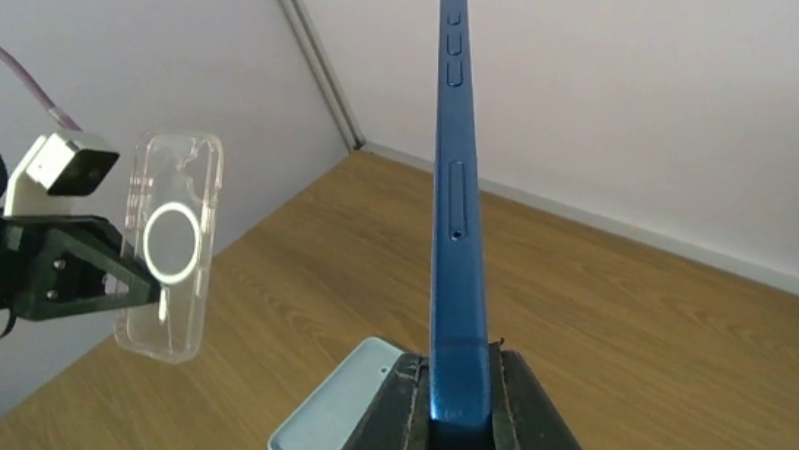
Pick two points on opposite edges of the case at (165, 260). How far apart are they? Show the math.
Actual span ≈ 15.4 cm
Edges: (154, 356), (181, 131)
Apparent span = √((181 - 154)² + (356 - 131)²) = 227 px
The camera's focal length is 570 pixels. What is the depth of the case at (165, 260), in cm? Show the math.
Depth = focal length × actual span / apparent span = 570 × 15.4 / 227 = 38.7 cm
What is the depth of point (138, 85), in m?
0.779
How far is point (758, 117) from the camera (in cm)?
47.7
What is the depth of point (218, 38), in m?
0.837
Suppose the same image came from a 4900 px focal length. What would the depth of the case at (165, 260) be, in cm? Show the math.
Depth = focal length × actual span / apparent span = 4900 × 15.4 / 227 = 332.4 cm
